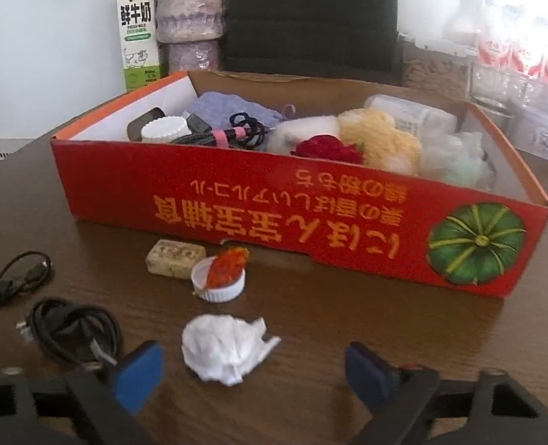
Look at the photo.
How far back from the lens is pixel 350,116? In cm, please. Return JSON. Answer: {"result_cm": 30.1}
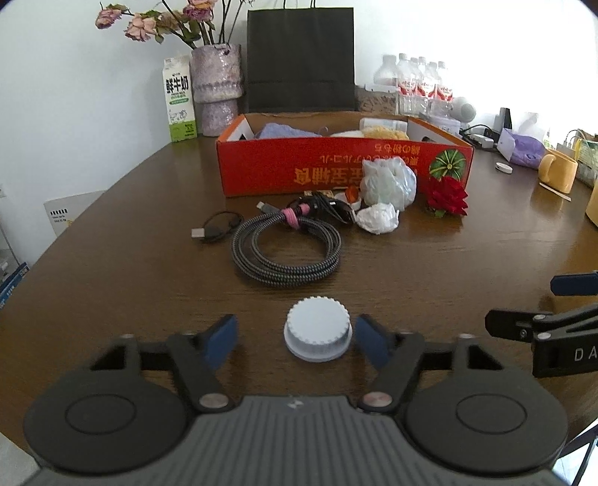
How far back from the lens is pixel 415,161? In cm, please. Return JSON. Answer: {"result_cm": 30.8}
